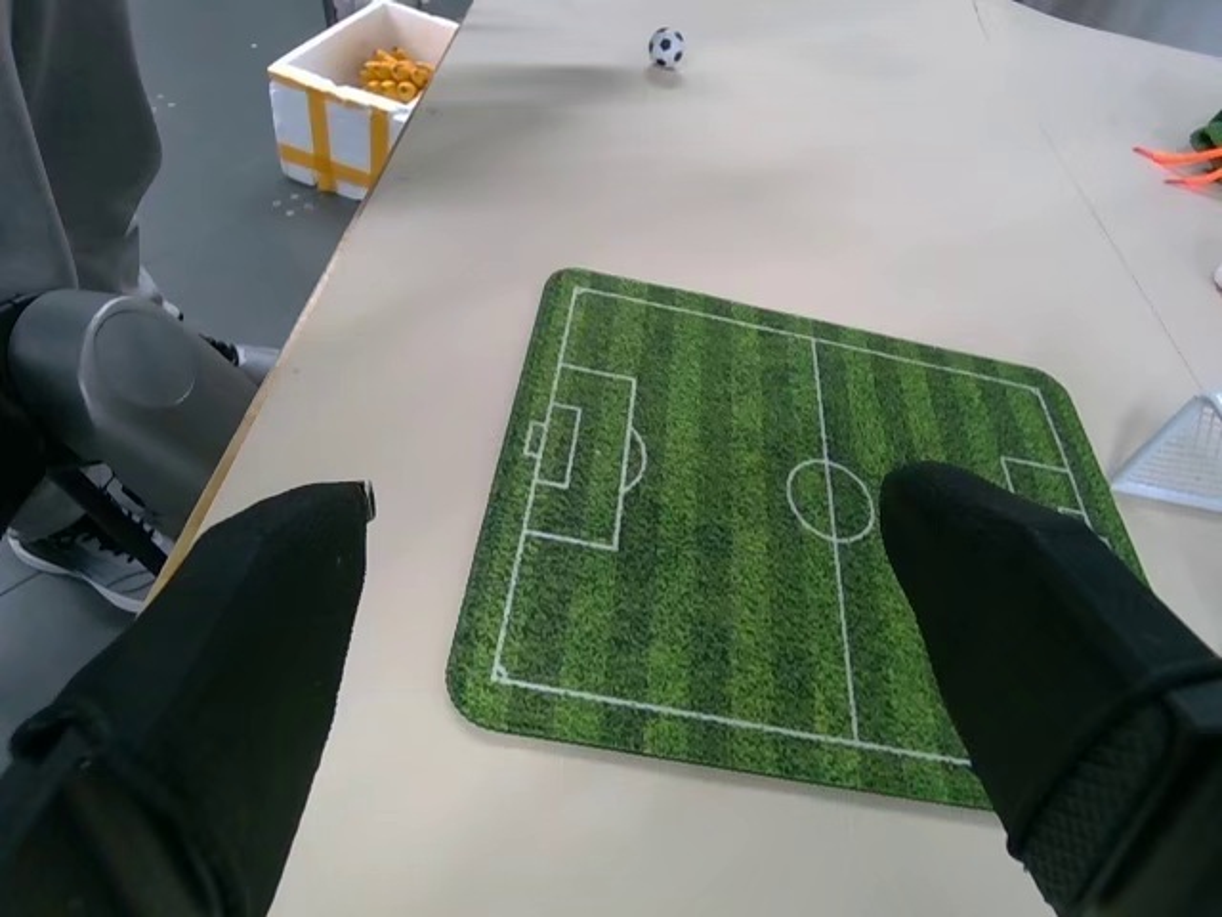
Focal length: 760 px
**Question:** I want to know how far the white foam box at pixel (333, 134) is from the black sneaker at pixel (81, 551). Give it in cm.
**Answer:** Roughly 92.1 cm

